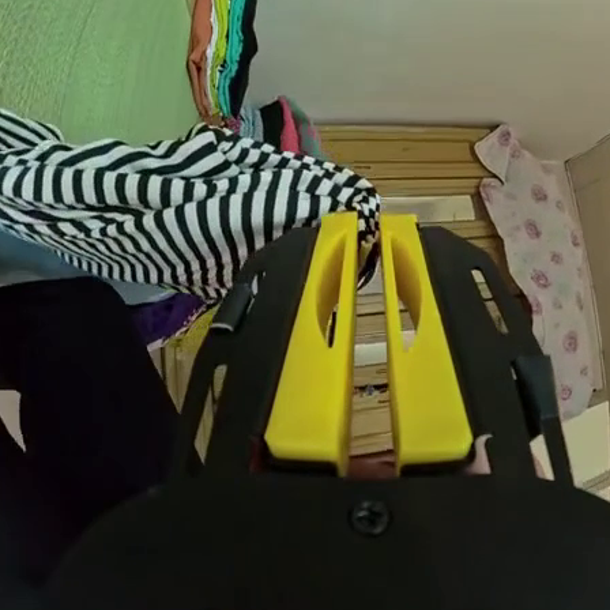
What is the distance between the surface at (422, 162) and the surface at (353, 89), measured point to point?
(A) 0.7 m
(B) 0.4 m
A
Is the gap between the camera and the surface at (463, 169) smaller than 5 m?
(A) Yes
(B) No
A
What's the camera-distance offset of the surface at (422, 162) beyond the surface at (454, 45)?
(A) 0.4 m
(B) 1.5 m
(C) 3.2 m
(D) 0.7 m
D
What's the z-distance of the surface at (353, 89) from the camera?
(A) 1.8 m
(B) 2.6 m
A
